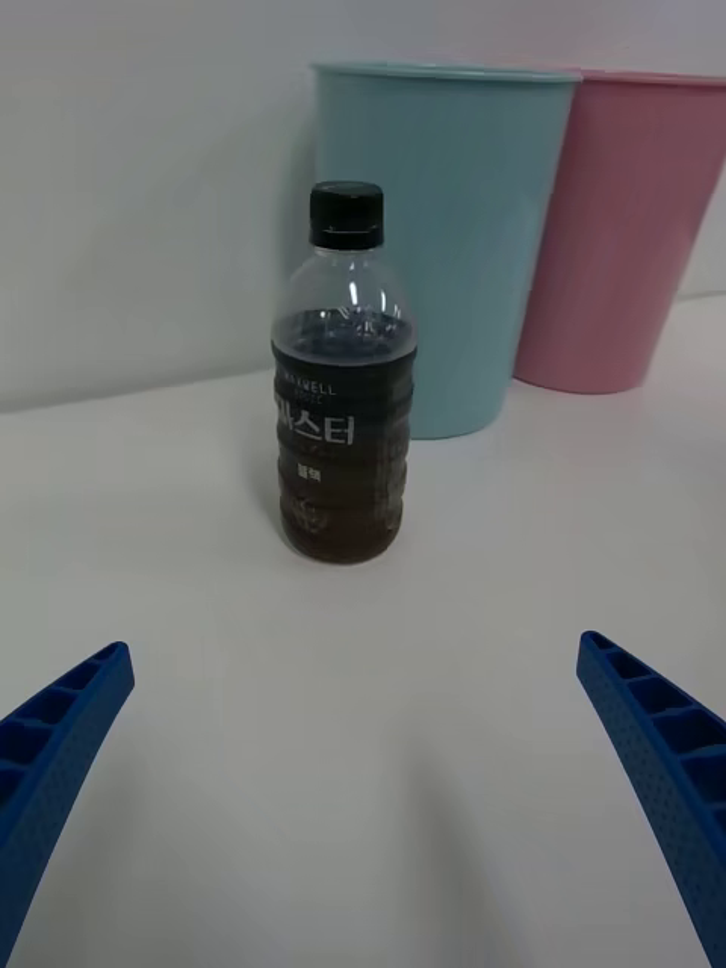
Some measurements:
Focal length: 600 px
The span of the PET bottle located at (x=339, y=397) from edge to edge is 2.5 inches.
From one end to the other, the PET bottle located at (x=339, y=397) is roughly 7.2 inches.
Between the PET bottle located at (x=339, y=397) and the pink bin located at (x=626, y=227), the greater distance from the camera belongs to the pink bin.
